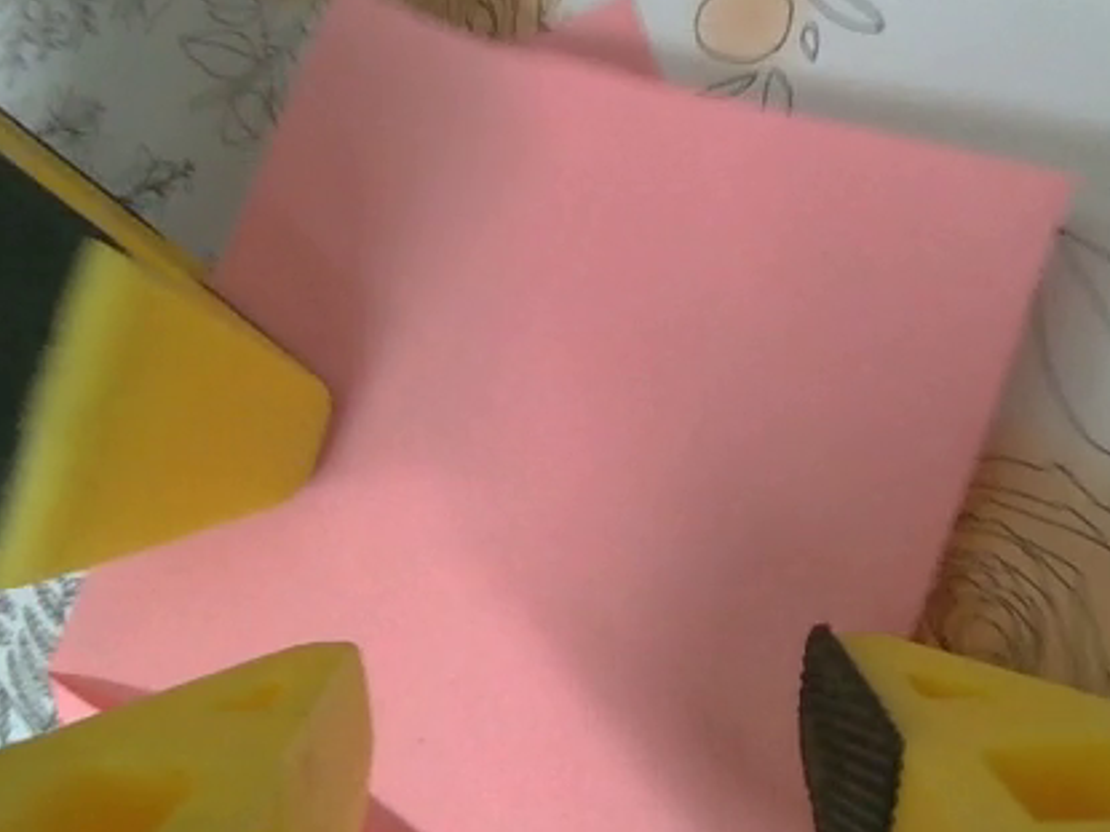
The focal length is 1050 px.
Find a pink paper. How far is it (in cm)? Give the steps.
Position in the image: (664, 349)
Opposite edges: (417, 829), (684, 95)
Span in pixels = √((684 - 417)² + (829 - 95)²) = 781 px
Physical span ≈ 9.5 cm
Distance = focal length × physical span / span in pixels = 1050 × 9.5 / 781 = 12.8 cm
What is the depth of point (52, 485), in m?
0.10
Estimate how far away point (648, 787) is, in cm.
11.6
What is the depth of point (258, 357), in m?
0.12
